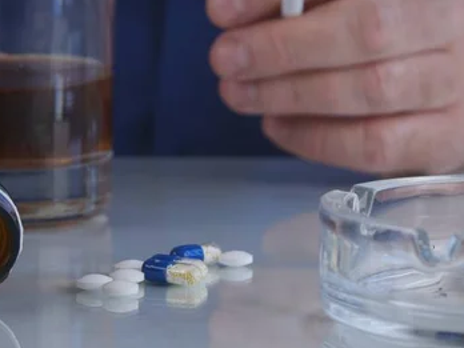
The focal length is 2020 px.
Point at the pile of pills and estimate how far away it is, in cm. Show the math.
Location: (164, 274)
Opposite edges: (78, 295), (252, 256)
Size in pixels = sqrt((252 - 78)^2 + (295 - 256)^2) = 178 px
Physical size: about 5.6 cm
Distance from the camera = focal length * physical size / size in pixels = 2020 * 5.6 / 178 = 63.6 cm
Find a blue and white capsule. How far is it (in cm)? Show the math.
Location: (174, 271)
Opposite edges: (143, 268), (207, 272)
Size in pixels = sqrt((207 - 143)^2 + (272 - 268)^2) = 64 px
Physical size: about 2.0 cm
Distance from the camera = focal length * physical size / size in pixels = 2020 * 2.0 / 64 = 63.1 cm
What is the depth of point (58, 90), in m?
0.696
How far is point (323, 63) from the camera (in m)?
0.784
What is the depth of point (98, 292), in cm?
62.2
